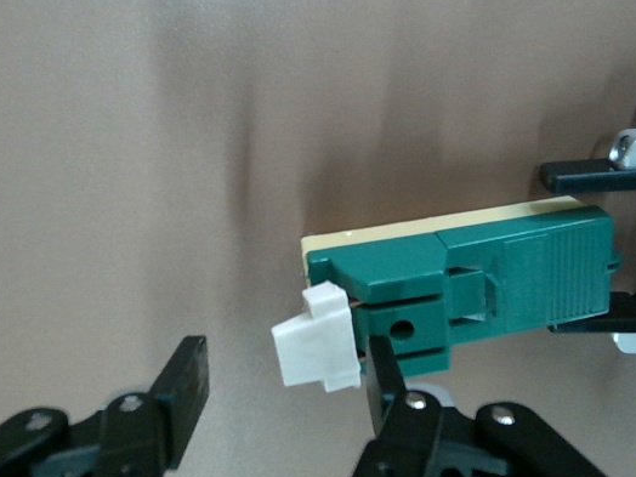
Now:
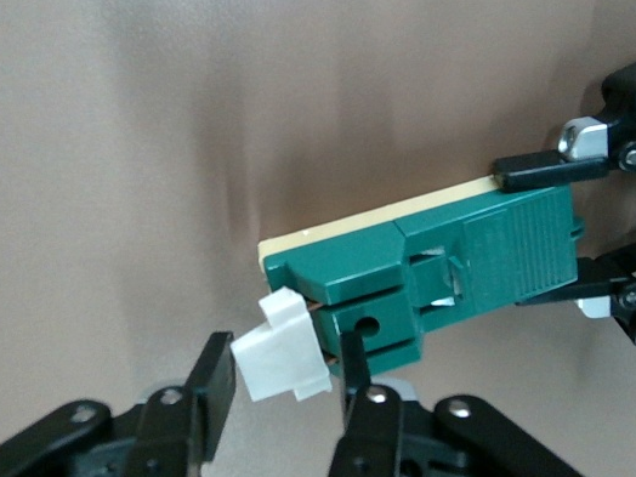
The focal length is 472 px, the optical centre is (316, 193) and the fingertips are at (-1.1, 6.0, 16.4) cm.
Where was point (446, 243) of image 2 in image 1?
[485, 260]
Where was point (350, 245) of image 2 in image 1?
[392, 250]
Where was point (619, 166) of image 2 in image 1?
out of view
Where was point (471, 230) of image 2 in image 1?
[511, 250]
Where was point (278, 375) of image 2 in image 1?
[312, 364]
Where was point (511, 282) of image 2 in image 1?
[543, 306]
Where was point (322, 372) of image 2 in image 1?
[354, 367]
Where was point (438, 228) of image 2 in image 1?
[480, 245]
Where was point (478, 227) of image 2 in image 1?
[518, 248]
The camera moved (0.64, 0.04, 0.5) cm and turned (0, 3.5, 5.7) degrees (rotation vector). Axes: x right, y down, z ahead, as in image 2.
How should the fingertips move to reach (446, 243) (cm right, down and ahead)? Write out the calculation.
Same point in image 1: (485, 260)
Lens distortion: small, but the point shifts too little to triangulate reliably
Depth ≈ 17.0 cm
Right of the camera = (x - centre x) × depth / focal length = (446 - 316) × 17.0 / 472 = 4.7 cm
Down from the camera = (y - centre y) × depth / focal length = (243 - 193) × 17.0 / 472 = 1.8 cm
From the fingertips = (right, down, depth) - fingertips = (4.7, 1.8, 17.0) - (-1.1, 6.0, 16.4) = (5.8, -4.2, 0.6) cm
Between the fingers? no
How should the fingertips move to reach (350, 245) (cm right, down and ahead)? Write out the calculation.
Same point in image 1: (392, 250)
Lens distortion: small, but the point shifts too little to triangulate reliably
Depth ≈ 16.9 cm
Right of the camera = (x - centre x) × depth / focal length = (350 - 316) × 16.9 / 472 = 1.2 cm
Down from the camera = (y - centre y) × depth / focal length = (245 - 193) × 16.9 / 472 = 1.9 cm
From the fingertips = (right, down, depth) - fingertips = (1.2, 1.9, 16.9) - (-1.1, 6.0, 16.4) = (2.3, -4.1, 0.5) cm
Between the fingers? no
